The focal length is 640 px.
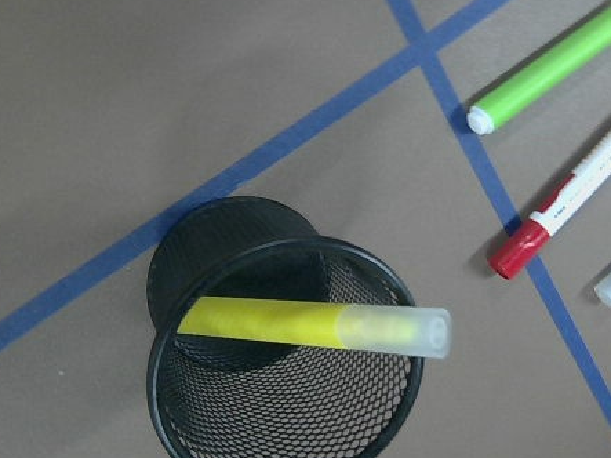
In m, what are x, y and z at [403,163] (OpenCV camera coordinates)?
(0.047, -0.031, 0.302)

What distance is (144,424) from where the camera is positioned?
0.295 metres

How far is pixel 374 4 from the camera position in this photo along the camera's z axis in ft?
0.923

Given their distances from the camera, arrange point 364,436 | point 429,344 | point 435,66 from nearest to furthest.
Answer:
point 429,344 < point 364,436 < point 435,66

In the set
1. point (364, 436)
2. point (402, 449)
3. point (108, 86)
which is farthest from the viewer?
point (402, 449)

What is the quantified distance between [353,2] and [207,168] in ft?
0.316

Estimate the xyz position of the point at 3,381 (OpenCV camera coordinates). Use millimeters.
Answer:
(-125, 63, 275)

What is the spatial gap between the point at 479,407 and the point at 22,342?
9.01 inches

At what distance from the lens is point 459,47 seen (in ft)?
0.973

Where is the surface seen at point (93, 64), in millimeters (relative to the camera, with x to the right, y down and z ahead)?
(-82, -64, 257)

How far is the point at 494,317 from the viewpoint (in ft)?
1.098

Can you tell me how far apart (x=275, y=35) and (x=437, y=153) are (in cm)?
9.5

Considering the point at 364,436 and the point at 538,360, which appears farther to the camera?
the point at 538,360

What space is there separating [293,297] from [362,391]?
0.067 m

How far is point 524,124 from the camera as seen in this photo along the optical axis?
315 millimetres

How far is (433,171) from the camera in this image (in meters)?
0.307

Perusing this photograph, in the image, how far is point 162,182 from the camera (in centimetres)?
27.4

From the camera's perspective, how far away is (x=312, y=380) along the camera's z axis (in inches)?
10.68

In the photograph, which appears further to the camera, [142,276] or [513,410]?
[513,410]

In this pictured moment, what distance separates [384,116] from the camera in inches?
11.57

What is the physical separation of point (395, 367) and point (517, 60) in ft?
0.555

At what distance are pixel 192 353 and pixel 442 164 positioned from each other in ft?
0.479

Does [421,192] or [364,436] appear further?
[421,192]
